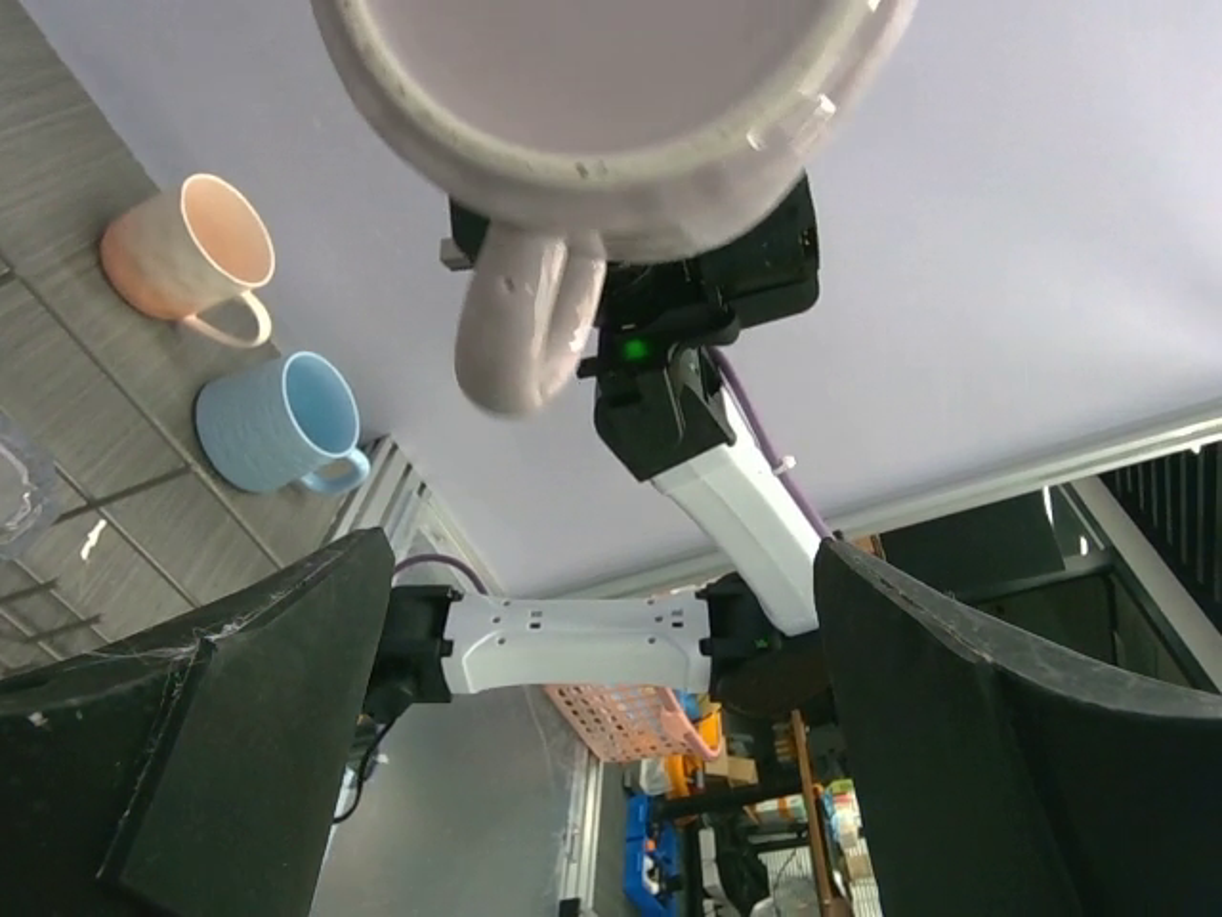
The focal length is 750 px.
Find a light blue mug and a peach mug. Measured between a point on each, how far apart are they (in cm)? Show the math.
Light blue mug: at (287, 421), depth: about 57.0 cm
Peach mug: at (191, 249), depth: about 52.7 cm
Difference in the image plane: about 13.0 cm
Depth difference = 57.0 - 52.7 = 4.3 cm
Total distance = sqrt(difference in the image plane^2 + depth difference^2) = sqrt(13.0^2 + 4.3^2) = 13.7 cm
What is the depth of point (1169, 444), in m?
0.764
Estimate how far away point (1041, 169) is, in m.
0.642
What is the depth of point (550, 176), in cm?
11.5
